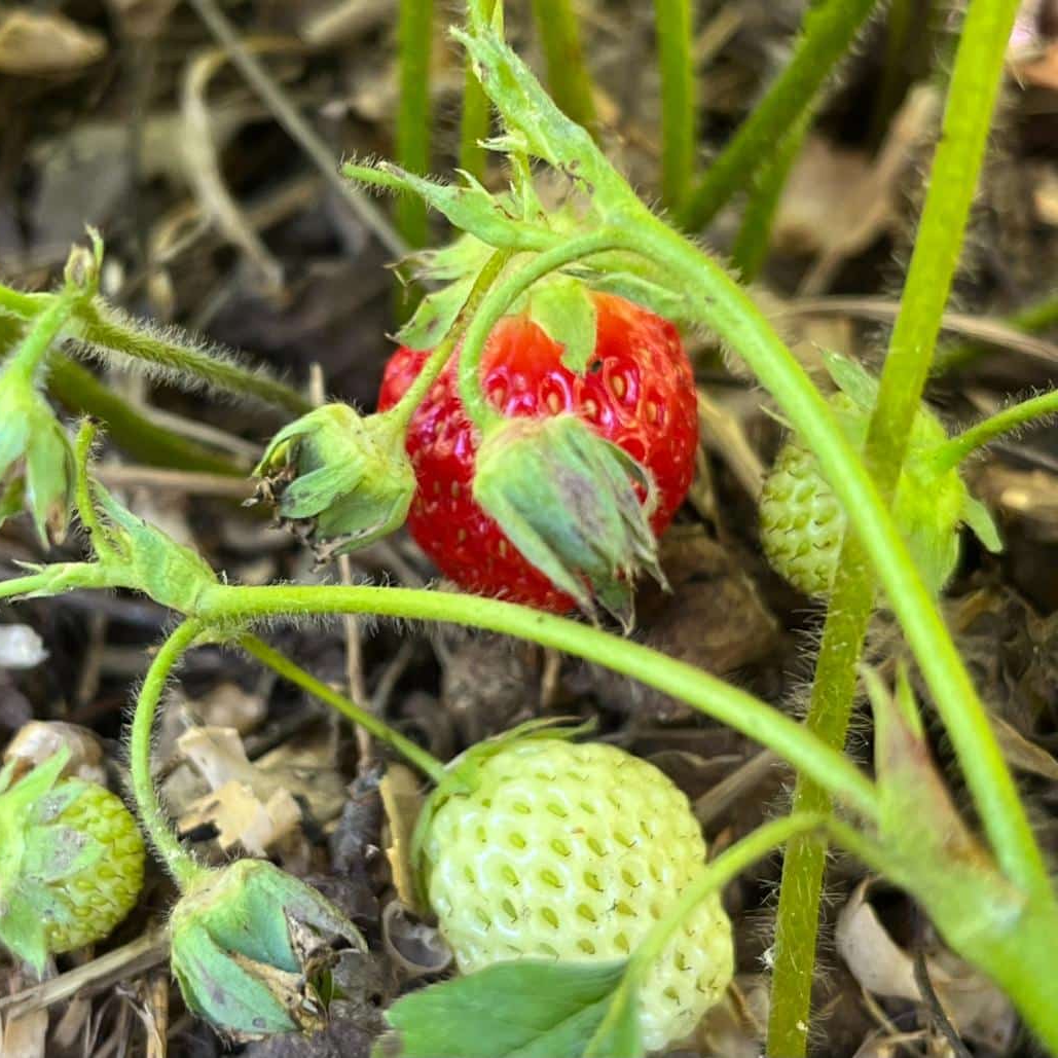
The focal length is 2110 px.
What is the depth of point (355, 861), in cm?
16.3
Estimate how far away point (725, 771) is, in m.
0.171
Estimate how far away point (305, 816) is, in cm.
17.0
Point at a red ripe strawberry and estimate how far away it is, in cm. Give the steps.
Position in the image: (545, 388)
Edges: (409, 523), (681, 345)
Span in pixels = sqrt((681 - 409)^2 + (523 - 345)^2) = 325 px
True span ≈ 2.4 cm
Depth = focal length * true span / span in pixels = 2110 * 2.4 / 325 = 15.6 cm
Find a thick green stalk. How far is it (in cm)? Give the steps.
Position in the image: (559, 639)
Edges: (214, 585), (871, 787)
Span in pixels = sqrt((871 - 214)^2 + (787 - 585)^2) = 687 px
True span ≈ 4.0 cm
Depth = focal length * true span / span in pixels = 2110 * 4.0 / 687 = 12.3 cm
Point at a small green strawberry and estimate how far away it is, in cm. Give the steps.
Position in the image: (573, 870)
Edges: (440, 786), (731, 973)
Span in pixels = sqrt((731 - 440)^2 + (973 - 786)^2) = 346 px
True span ≈ 2.4 cm
Depth = focal length * true span / span in pixels = 2110 * 2.4 / 346 = 14.6 cm
